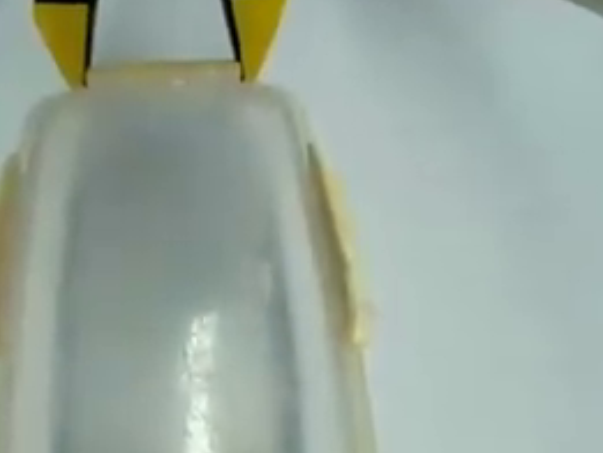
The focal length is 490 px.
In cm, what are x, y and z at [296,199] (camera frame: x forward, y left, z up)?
(22.3, 0.2, 1.2)

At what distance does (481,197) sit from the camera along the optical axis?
30.8 centimetres

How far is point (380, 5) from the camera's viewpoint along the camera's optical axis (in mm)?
414

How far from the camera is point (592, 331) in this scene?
0.276 metres

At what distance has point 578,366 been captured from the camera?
0.260 meters

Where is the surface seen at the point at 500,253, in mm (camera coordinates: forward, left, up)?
(288, -124, -10)

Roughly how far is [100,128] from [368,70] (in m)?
0.210

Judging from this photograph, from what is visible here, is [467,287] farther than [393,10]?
No

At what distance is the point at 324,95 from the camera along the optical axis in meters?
0.328

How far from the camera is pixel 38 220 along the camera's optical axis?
190 millimetres

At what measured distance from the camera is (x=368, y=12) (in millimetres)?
402

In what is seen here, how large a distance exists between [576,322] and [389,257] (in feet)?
0.445

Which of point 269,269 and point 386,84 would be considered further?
point 386,84

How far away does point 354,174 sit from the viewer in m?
0.295

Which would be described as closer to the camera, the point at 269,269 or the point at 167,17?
the point at 269,269

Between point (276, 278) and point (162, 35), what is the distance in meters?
0.236

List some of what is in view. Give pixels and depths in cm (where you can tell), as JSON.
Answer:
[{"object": "clear plastic food container", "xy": [179, 338]}, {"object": "white table", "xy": [583, 347], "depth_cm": 26.7}]

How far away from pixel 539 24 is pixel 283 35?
0.329 meters
